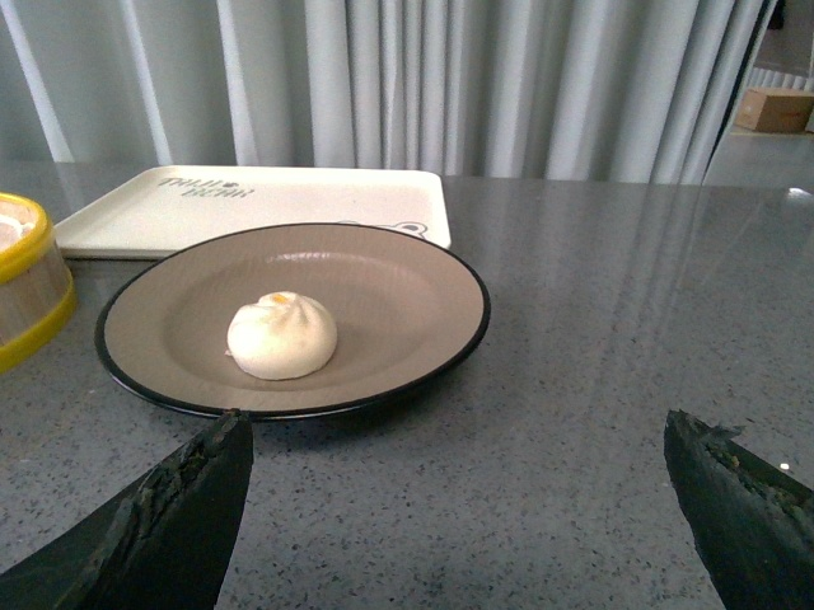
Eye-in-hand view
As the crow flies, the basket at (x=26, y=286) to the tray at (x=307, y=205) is 312mm.
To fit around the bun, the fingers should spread 59mm.
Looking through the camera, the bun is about 260mm away.
